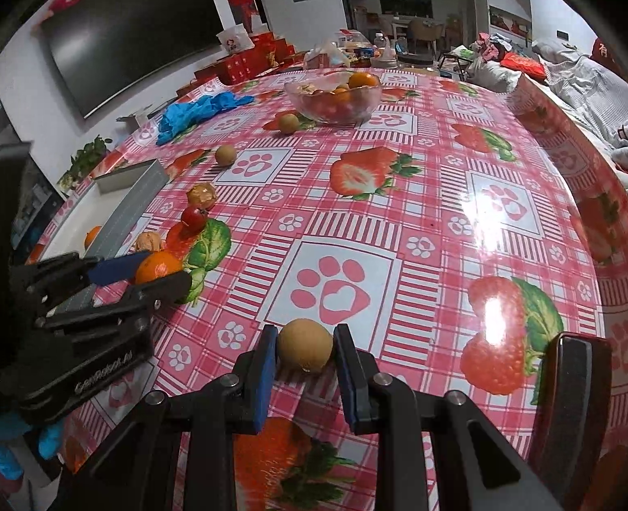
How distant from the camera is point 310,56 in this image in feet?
2.12

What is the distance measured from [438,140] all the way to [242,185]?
8.70 inches

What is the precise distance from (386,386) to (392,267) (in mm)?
93

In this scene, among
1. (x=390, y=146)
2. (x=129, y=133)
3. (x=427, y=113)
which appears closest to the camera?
(x=390, y=146)

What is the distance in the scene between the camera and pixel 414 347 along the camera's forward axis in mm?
120

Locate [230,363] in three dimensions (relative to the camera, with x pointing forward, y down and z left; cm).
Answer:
(13.1, 6.3, 4.9)

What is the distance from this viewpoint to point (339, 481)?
0.273ft

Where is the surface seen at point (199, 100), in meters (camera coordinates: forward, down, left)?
(0.409, -0.328, 0.234)

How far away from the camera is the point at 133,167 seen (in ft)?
0.91

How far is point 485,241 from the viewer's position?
0.15 m

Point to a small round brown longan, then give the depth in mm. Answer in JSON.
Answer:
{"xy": [305, 344], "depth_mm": 103}

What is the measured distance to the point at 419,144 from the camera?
9.25 inches

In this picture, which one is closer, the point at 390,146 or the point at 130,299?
the point at 130,299

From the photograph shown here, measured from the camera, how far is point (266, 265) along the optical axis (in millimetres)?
169

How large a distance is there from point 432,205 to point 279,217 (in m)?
0.12

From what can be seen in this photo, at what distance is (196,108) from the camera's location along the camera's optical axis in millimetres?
388

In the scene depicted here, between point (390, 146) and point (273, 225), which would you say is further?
point (390, 146)

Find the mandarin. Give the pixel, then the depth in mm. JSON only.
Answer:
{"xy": [157, 265], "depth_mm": 150}

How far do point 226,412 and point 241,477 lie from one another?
0.07m
